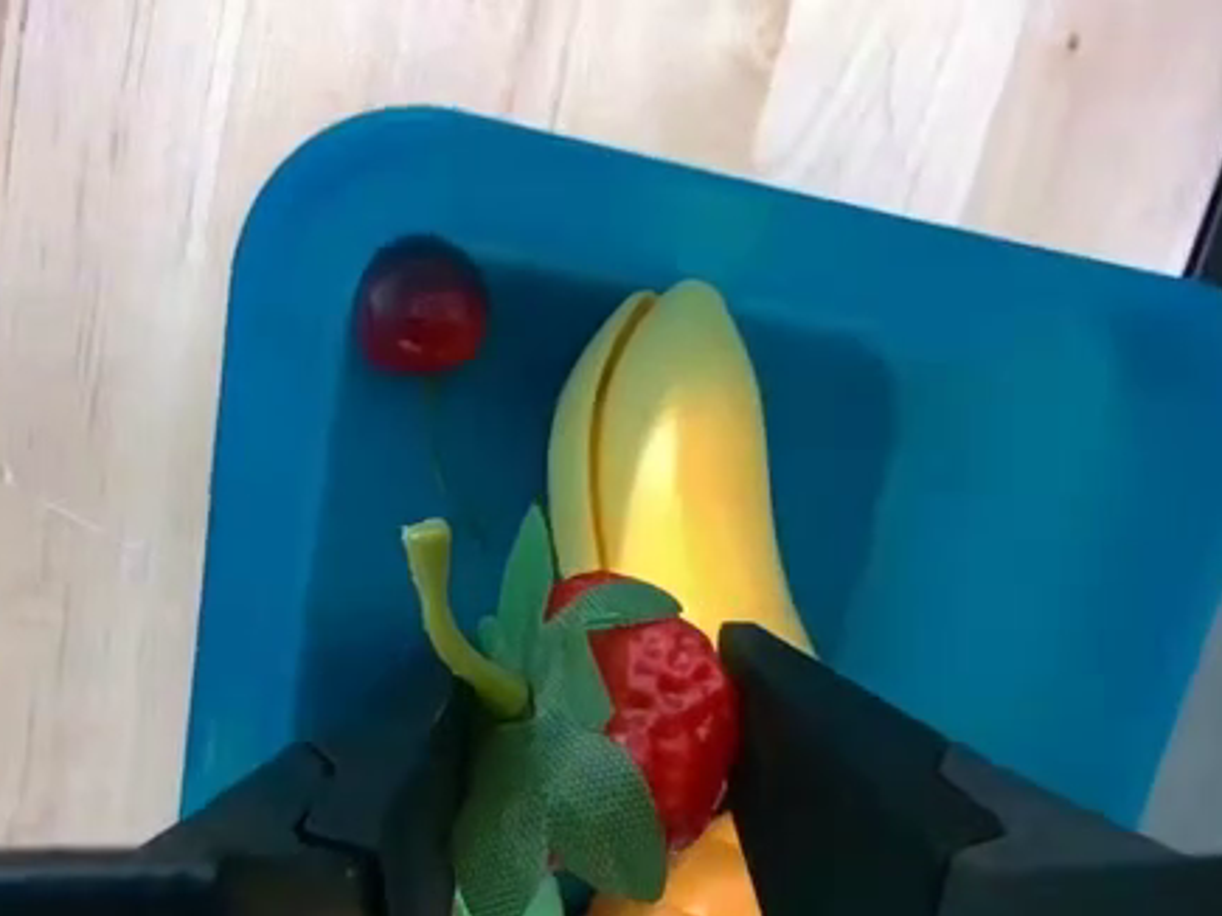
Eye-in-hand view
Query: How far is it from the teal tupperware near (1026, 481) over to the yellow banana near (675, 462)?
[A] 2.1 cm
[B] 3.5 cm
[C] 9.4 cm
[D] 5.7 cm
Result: D
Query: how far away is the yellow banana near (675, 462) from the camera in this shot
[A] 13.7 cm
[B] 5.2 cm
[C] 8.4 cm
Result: A
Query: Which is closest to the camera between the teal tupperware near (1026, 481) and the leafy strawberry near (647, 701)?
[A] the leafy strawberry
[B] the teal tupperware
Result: A
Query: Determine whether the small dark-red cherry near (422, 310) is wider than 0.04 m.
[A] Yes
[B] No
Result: B
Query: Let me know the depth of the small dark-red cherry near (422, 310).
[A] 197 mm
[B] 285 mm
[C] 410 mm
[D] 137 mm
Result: D
